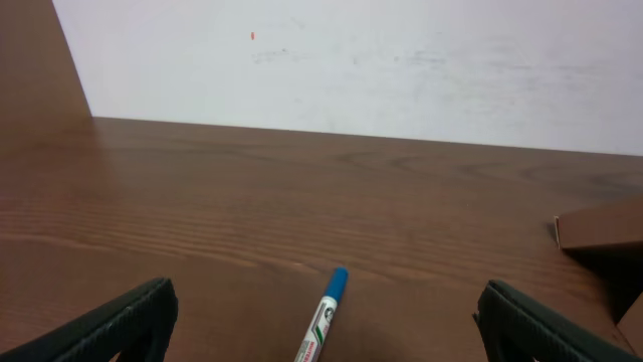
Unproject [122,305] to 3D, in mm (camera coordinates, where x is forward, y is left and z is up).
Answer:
(75, 47, -29)

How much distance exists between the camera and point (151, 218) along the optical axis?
391mm

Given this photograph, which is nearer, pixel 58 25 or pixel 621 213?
pixel 621 213

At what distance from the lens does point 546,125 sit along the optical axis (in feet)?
1.819

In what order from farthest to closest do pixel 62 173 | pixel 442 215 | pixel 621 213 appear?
1. pixel 62 173
2. pixel 442 215
3. pixel 621 213

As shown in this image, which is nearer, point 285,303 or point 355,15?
point 285,303

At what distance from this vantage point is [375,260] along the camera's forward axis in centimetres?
34.1

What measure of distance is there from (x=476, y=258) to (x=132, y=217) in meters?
0.400

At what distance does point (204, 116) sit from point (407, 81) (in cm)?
39.1

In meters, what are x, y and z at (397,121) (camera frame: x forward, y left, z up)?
(0.588, -0.131, 0.108)

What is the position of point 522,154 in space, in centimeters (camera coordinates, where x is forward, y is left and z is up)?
(57.0, -34.9, 4.8)

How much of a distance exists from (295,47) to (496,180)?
1.263 ft

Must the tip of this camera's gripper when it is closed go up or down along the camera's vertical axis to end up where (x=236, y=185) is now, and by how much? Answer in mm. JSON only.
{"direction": "up", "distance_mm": 28}

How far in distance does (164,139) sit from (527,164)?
633 mm

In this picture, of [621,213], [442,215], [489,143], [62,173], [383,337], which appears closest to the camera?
[383,337]

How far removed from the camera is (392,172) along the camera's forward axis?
50.2 centimetres

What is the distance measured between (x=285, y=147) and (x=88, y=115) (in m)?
0.441

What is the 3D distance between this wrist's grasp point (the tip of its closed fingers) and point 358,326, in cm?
20.3

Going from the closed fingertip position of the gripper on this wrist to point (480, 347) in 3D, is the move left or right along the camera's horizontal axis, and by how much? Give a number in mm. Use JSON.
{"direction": "right", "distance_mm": 127}

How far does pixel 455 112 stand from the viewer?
56.4 centimetres

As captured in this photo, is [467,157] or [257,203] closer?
[257,203]

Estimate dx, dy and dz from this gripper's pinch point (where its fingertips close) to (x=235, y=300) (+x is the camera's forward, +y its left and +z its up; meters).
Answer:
(0.199, 0.080, -0.073)

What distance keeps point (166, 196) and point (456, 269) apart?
36.6 cm

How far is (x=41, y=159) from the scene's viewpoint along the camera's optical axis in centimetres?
51.7

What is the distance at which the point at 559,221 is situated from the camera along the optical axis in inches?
14.83

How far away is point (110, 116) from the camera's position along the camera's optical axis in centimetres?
67.8

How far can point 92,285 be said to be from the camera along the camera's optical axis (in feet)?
0.996
